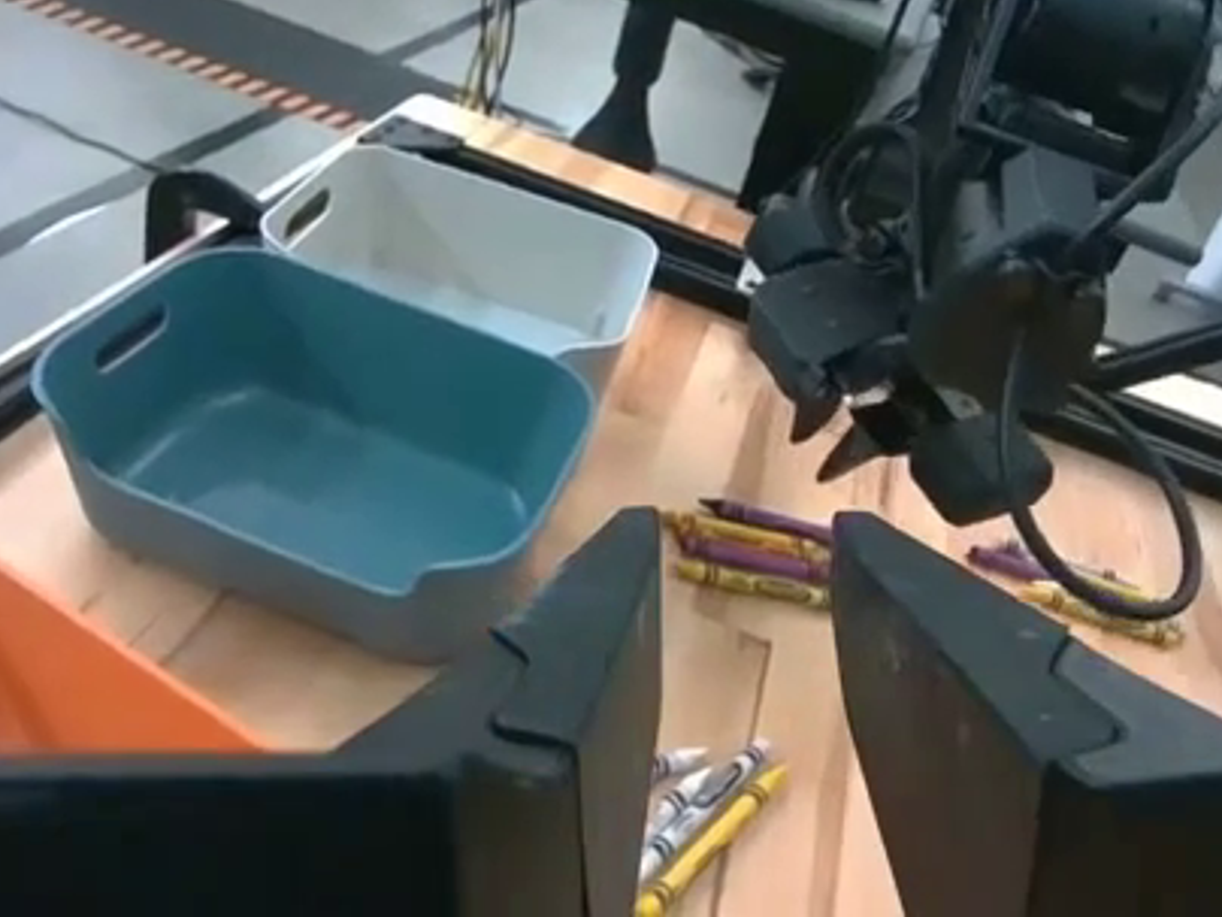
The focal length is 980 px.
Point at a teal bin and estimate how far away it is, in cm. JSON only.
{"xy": [322, 446], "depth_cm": 48.4}
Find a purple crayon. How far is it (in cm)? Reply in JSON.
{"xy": [730, 509], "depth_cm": 52.9}
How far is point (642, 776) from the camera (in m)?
0.08
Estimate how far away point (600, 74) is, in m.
3.48
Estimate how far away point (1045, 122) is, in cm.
34.9
